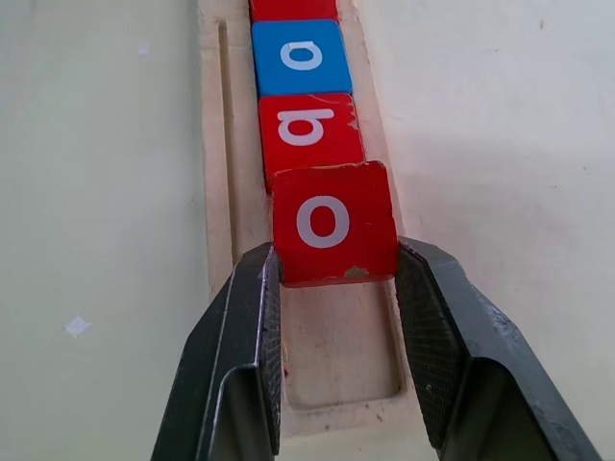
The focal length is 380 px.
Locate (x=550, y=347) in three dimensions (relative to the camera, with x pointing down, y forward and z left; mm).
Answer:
(36, 114, -75)

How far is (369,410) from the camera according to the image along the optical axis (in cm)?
10.5

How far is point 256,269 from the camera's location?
82mm

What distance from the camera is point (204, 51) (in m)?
0.139

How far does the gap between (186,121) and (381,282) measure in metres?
0.086

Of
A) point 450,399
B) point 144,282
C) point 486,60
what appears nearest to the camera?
point 450,399

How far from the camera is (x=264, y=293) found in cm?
7.3

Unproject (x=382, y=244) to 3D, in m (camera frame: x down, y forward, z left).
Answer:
(0.004, 0.093, -0.020)

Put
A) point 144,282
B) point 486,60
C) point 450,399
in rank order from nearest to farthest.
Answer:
point 450,399
point 144,282
point 486,60

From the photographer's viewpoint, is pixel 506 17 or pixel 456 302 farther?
pixel 506 17

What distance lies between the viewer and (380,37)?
0.148 metres

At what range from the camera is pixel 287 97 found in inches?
4.89

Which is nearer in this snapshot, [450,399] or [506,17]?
[450,399]

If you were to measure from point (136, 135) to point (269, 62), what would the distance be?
0.052 metres

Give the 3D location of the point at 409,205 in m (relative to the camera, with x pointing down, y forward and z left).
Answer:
(-0.008, 0.127, -0.036)

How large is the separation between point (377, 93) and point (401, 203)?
0.044 metres

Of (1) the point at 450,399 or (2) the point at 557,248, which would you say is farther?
(2) the point at 557,248

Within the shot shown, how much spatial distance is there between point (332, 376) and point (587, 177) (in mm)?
115

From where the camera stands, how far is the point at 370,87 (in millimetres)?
140

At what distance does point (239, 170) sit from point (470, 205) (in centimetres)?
7.8

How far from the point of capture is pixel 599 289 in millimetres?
121

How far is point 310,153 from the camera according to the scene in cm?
11.8

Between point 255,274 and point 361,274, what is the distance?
2.7 centimetres
